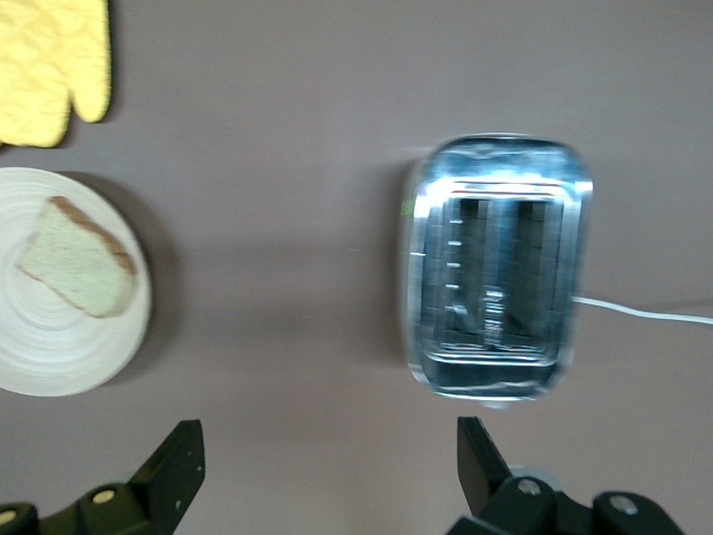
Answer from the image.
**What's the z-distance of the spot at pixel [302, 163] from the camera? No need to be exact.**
551 millimetres

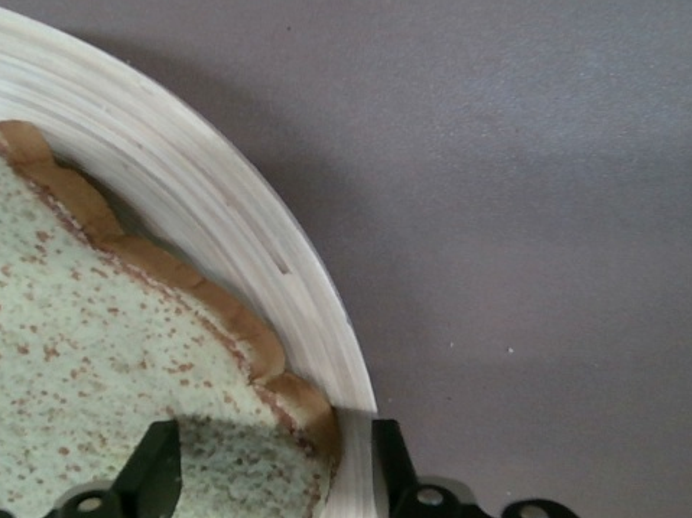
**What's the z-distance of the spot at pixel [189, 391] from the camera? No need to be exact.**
157 millimetres

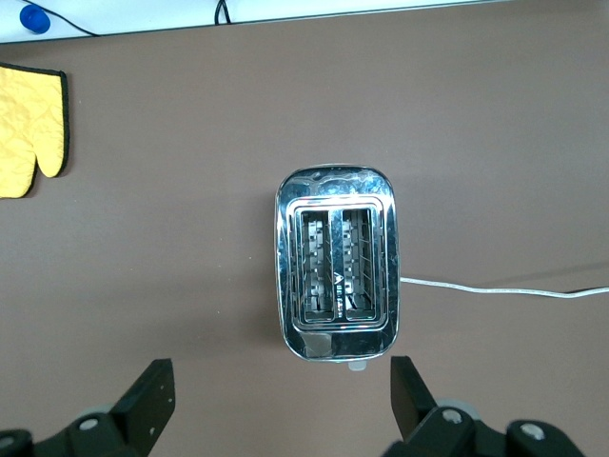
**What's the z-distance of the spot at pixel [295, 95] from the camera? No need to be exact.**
630 millimetres

